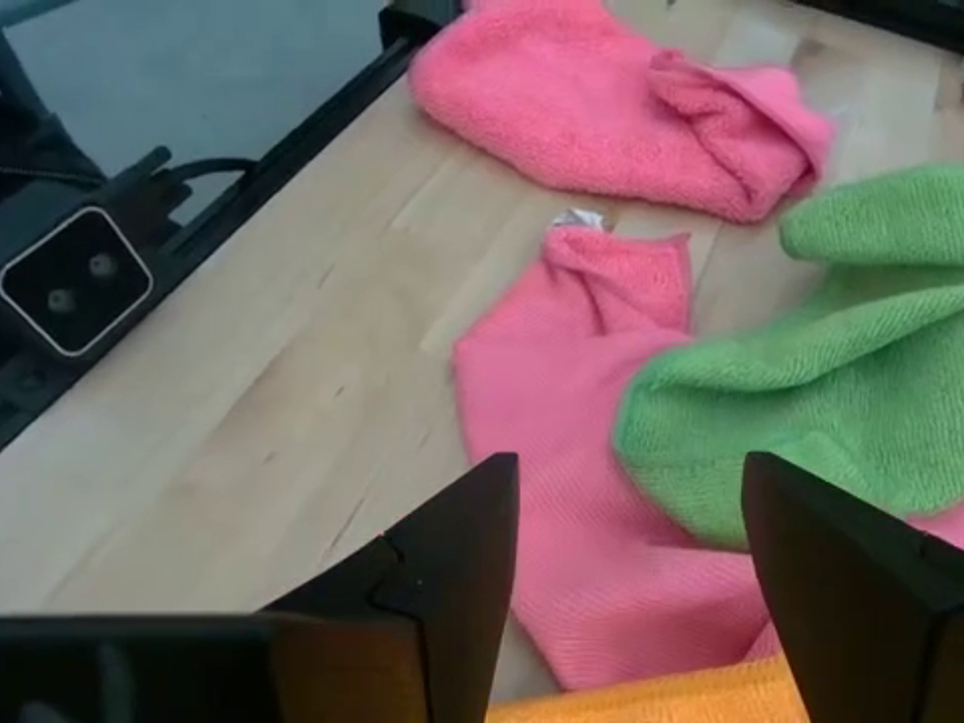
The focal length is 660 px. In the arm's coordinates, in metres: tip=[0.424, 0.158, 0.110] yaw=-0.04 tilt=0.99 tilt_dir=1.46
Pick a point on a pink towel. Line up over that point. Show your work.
Pink towel: pixel (567, 462)
Where the gripper would land: (580, 631)
Gap right in the picture ≈ -0.004 m
Gap up in the picture ≈ 0.057 m
Picture right, in the arm's axes = (cos(yaw), sin(yaw)) = (cos(-0.04), sin(-0.04)) = (0.999, -0.040)
Picture up, in the arm's axes = (-sin(yaw), cos(yaw)) = (0.040, 0.999)
Move = gap right · picture right + gap up · picture up = -0.004 · (0.999, -0.040) + 0.057 · (0.040, 0.999) = (-0.002, 0.057) m
Target = tip + move = (0.424, 0.158) + (-0.002, 0.057) = (0.422, 0.215) m
Length of the move = √((-0.002)² + 0.057²) = 0.057 m
Lined up before moving (within 0.02 m)? 0.057 ≥ 0.02, so no
